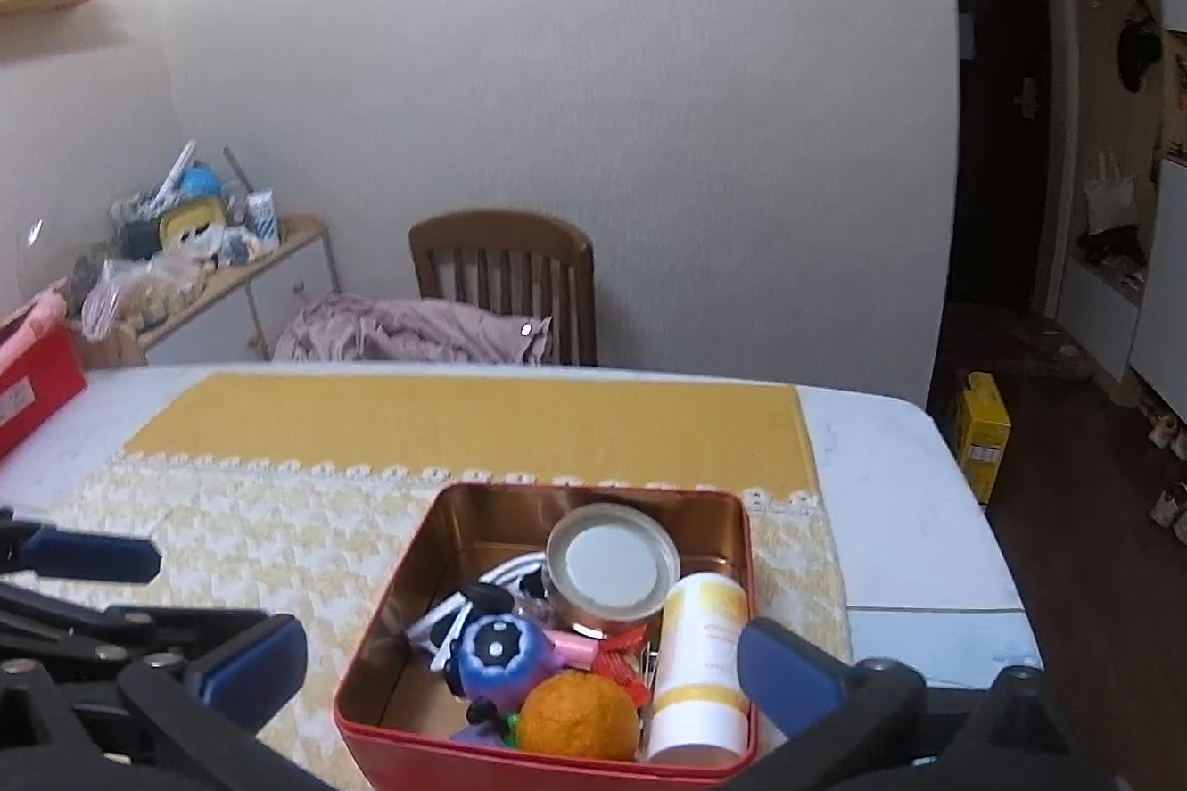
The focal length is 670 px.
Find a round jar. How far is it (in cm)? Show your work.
Position in the image: (612, 564)
Edges: (548, 570), (679, 558)
Apparent size = sqrt((679 - 548)^2 + (570 - 558)^2) = 132 px
Actual size: about 7.6 cm
Distance from the camera = focal length * actual size / apparent size = 670 * 7.6 / 132 = 38.6 cm
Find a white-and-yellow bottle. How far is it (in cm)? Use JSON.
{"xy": [698, 667], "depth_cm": 28.0}
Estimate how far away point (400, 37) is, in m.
1.069
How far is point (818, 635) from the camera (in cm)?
34.6
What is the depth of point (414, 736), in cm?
25.6
